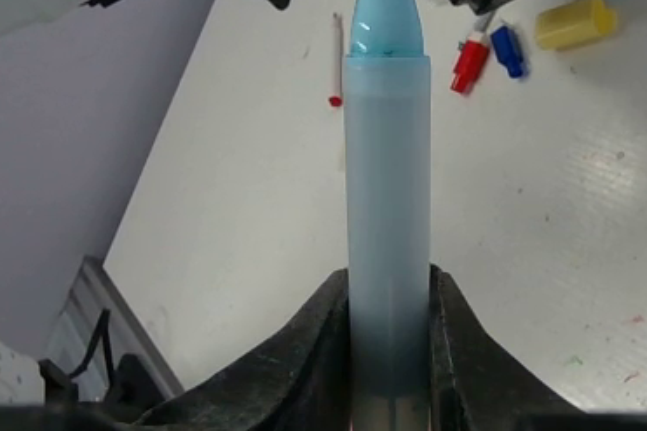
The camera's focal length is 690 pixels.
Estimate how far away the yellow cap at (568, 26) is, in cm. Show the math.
Actual size: about 4.5 cm
Edge pixels: (536, 37), (614, 11)
Apparent size = sqrt((614 - 536)^2 + (37 - 11)^2) = 82 px
Depth = focal length * actual size / apparent size = 690 * 4.5 / 82 = 37.9 cm
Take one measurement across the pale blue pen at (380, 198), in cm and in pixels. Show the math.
Actual size: about 1.4 cm
Edge pixels: (347, 198), (429, 198)
Apparent size = 429 - 347 = 82 px
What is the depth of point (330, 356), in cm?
9.4
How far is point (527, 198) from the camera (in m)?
0.396
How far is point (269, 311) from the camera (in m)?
0.541
